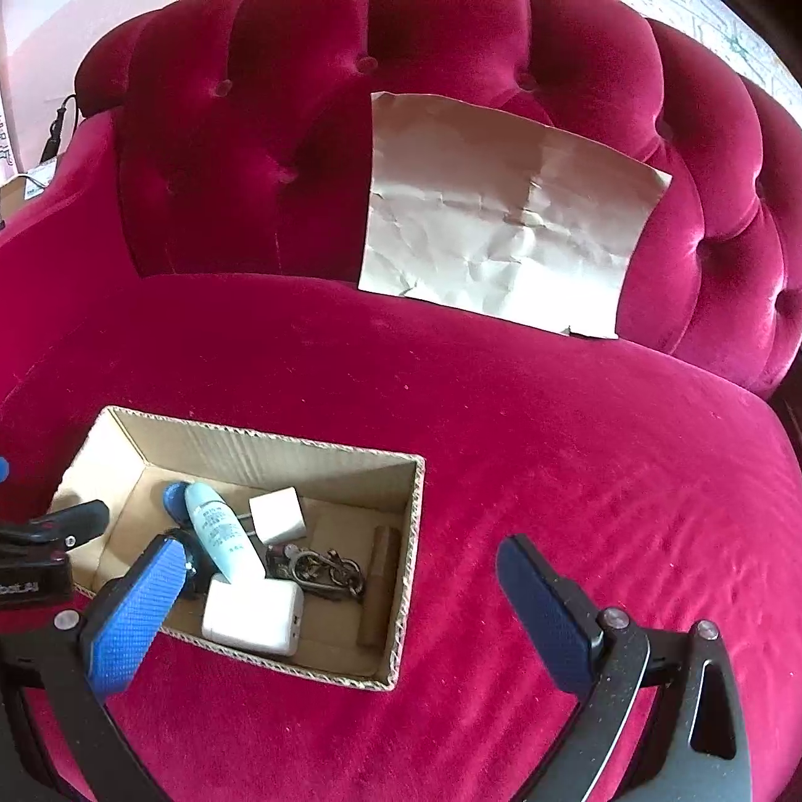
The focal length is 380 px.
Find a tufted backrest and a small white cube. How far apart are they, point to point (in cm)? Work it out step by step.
Tufted backrest: at (289, 124), depth ≈ 33.6 cm
Small white cube: at (278, 516), depth ≈ 22.3 cm
Offset in the image plane ≈ 41.3 cm
Depth offset = 33.6 − 22.3 = 11.3 cm
Distance = √(offset in the image plane² + depth offset²) = √(41.3² + 11.3²) = 42.8 cm
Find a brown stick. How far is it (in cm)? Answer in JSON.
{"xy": [382, 587], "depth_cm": 20.7}
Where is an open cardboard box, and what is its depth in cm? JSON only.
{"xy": [283, 448], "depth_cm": 21.2}
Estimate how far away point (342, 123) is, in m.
0.321
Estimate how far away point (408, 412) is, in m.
0.302
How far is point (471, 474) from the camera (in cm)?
26.6
